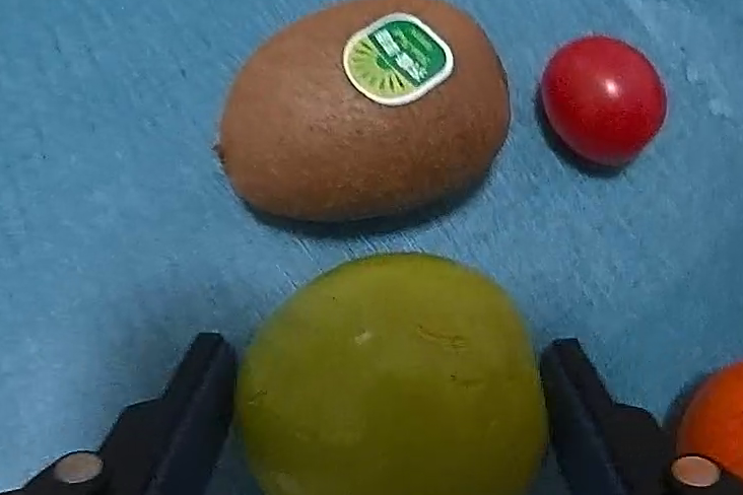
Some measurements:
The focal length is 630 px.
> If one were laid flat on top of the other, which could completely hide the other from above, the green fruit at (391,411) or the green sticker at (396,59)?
the green fruit
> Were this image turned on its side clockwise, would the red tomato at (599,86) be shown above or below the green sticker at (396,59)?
below
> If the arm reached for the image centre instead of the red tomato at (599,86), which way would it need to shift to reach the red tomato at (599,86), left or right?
right
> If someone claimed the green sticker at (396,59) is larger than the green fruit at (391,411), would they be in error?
yes
